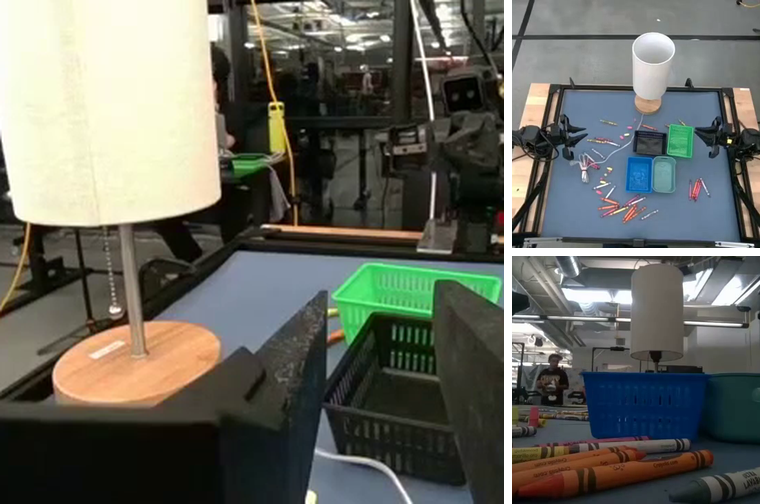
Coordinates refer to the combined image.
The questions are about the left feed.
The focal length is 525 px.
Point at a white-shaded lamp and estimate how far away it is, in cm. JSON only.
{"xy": [100, 70], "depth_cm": 33.1}
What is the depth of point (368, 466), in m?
0.359
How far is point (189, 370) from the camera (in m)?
0.431
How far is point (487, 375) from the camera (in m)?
0.078
